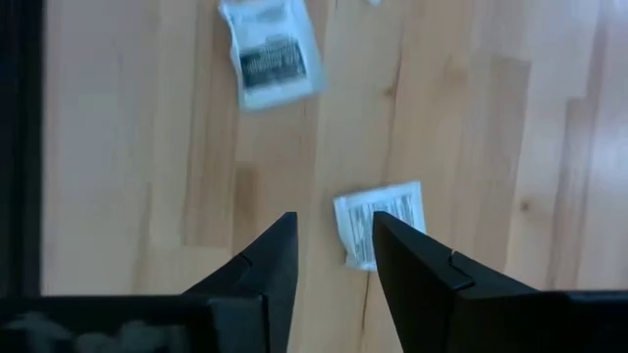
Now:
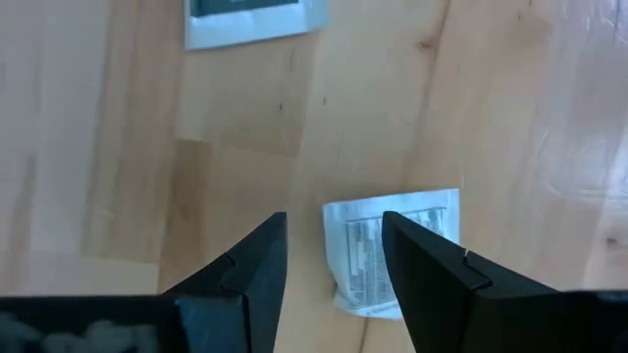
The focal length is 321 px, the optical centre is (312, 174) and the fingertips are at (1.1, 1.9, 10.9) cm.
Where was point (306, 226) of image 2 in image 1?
[323, 214]
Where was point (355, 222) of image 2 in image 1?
[355, 208]
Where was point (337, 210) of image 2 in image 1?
[342, 202]
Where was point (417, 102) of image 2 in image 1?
[386, 129]
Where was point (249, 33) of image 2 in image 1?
[279, 99]
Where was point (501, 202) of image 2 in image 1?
[448, 187]
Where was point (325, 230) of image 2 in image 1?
[336, 216]
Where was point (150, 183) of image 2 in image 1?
[222, 194]
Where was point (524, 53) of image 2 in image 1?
[451, 91]
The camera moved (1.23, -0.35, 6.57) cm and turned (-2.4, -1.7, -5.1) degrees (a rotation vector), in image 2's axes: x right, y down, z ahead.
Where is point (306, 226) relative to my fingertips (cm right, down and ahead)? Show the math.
Same point in image 1: (323, 214)
Lens distortion: small
Without the rotation = (323, 214) rotated by (2.4, 1.7, 5.1) degrees = (329, 202)
Disparity in y = 202 - 226 = -24 px
Pixels from centre = 202 - 174 = 28 px
Depth = (focal length × move down - pixels from centre × move ahead) / disparity = (321 × (-0.35) - 28 × 6.57) / (-24) = (-112.35 - 183.96) / (-24) = -296.31 / (-24) = 12.3 cm
Right of the camera = (x - centre x) × depth / focal length = (306 - 312) × 12.3 / 321 = -0.2 cm
Down from the camera = (y - centre y) × depth / focal length = (226 - 174) × 12.3 / 321 = 2.0 cm
Offset = (right, down, depth) - fingertips = (-0.2, 2.0, 12.3) - (1.1, 1.9, 10.9) = (-1.3, 0.1, 1.4) cm
Between the fingers? maybe
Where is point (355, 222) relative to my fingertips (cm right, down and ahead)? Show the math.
Same point in image 1: (355, 208)
Lens distortion: small
Without the rotation = (355, 208) rotated by (2.4, 1.7, 5.1) degrees = (362, 199)
Disparity in y = 199 - 222 = -23 px
Pixels from centre = 199 - 174 = 25 px
Depth = (focal length × move down - pixels from centre × move ahead) / disparity = (321 × (-0.35) - 25 × 6.57) / (-23) = (-112.35 - 164.25) / (-23) = -276.6 / (-23) = 12.0 cm
Right of the camera = (x - centre x) × depth / focal length = (355 - 312) × 12.0 / 321 = 1.6 cm
Down from the camera = (y - centre y) × depth / focal length = (222 - 174) × 12.0 / 321 = 1.8 cm
Offset = (right, down, depth) - fingertips = (1.6, 1.8, 12.0) - (1.1, 1.9, 10.9) = (0.5, -0.1, 1.1) cm
Between the fingers? maybe
